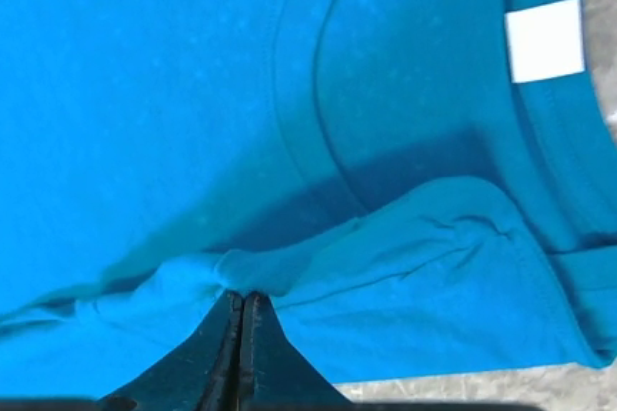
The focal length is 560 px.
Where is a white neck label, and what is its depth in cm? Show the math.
Pixel: (544, 33)
Opposite edges: (541, 5), (551, 77)
Span in the image = √((551 - 541)² + (77 - 5)²) = 73 px
Real span ≈ 2.6 cm
Distance = focal length · real span / span in the image = 560 · 2.6 / 73 = 19.9 cm
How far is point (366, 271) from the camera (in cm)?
24.2
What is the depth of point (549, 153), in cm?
21.7
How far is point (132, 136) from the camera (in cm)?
26.7
